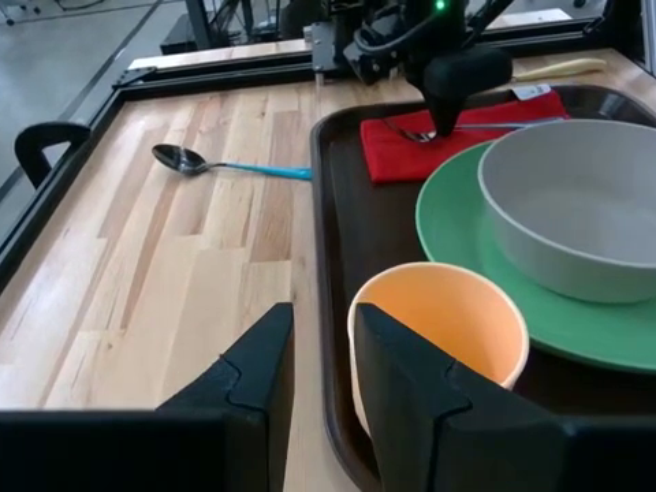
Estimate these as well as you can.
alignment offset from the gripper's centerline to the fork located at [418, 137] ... 5.3 in right / 0.2 in up.
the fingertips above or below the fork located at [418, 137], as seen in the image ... Below.
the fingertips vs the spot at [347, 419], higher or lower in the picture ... Higher.
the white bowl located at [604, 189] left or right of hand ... Right.
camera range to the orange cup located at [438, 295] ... 10.2 in.
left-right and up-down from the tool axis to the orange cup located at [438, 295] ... 3.0 in right / 2.3 in down.
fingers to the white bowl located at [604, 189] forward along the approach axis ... 10.8 in.
